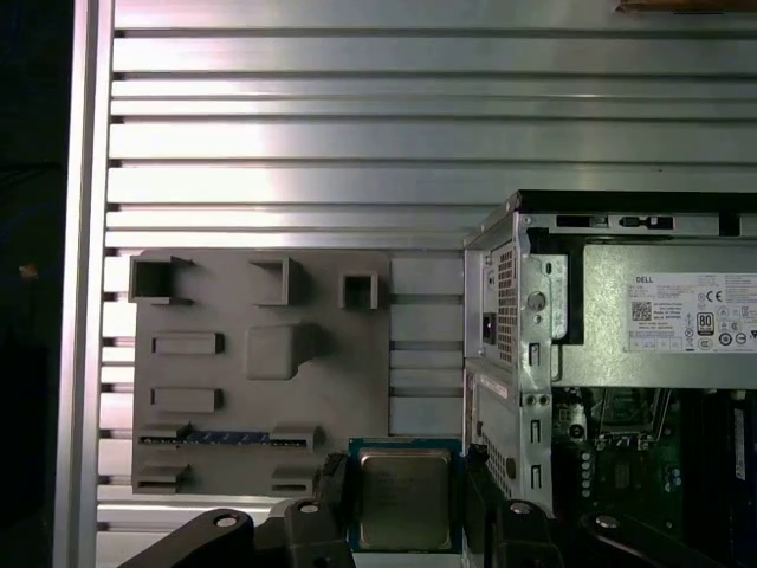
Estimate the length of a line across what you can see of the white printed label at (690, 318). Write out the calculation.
Real size ≈ 4.2 cm
Edges: (690, 272), (690, 352)
Apparent size = 352 - 272 = 80 px
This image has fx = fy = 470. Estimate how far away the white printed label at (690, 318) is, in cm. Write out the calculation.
Depth = focal length * real size / apparent size = 470 * 4.2 / 80 = 24.7 cm
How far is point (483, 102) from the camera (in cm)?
41.7
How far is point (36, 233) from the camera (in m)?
1.282
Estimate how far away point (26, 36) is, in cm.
130.2
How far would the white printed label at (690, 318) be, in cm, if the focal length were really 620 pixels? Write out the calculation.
Depth = focal length * real size / apparent size = 620 * 4.2 / 80 = 32.5 cm
